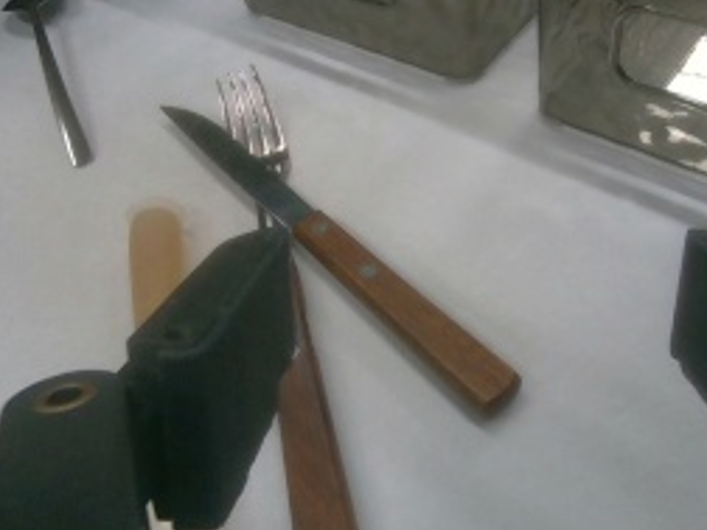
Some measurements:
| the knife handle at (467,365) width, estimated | 0.014 m. |
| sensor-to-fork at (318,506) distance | 0.159 m. |
